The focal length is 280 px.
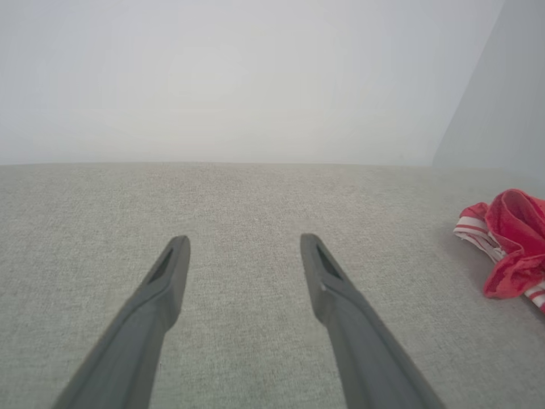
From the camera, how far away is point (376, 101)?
606mm

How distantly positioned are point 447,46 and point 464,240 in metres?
0.489

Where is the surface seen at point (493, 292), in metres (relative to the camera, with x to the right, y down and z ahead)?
(0.180, 0.072, 0.237)

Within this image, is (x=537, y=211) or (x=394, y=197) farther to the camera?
(x=394, y=197)

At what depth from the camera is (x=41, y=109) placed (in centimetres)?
42.9

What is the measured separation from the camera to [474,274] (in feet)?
0.863

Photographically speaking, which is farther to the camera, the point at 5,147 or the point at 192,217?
the point at 5,147

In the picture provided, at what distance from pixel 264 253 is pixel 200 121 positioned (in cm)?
36.3

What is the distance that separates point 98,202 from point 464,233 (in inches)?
15.35

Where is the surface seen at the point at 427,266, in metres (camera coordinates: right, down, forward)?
(0.139, 0.056, 0.261)

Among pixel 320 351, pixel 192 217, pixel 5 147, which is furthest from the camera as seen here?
pixel 5 147

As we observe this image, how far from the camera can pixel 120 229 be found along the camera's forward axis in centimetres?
25.5

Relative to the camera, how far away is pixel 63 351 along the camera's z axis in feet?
0.528

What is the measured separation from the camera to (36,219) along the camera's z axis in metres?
0.256

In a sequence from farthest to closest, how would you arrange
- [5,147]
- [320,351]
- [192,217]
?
[5,147], [192,217], [320,351]

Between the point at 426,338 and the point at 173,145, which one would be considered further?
the point at 173,145

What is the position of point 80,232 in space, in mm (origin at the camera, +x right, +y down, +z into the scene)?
(-181, 26, 246)

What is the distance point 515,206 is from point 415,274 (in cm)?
10.2

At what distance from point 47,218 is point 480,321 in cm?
39.4

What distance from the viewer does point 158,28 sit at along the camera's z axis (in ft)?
1.370

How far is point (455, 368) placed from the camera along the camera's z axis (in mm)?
191

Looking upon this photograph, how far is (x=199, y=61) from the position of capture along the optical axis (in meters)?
0.463

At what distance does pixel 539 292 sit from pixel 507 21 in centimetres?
62.0
